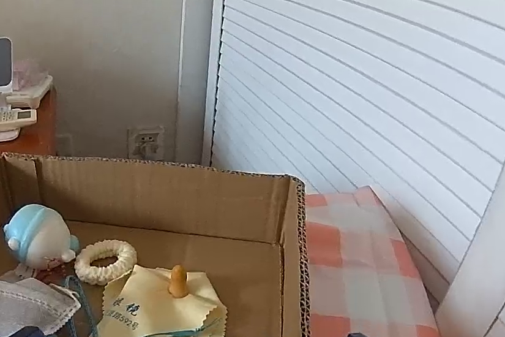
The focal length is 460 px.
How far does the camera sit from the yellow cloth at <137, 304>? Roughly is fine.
Looks like 29 cm.
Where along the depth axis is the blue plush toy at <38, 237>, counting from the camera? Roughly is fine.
31 cm.
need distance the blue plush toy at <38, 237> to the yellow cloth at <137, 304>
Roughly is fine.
Somewhere around 9 cm.
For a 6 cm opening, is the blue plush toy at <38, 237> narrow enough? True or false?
true
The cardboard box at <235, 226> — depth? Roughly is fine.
Estimated at 37 cm.
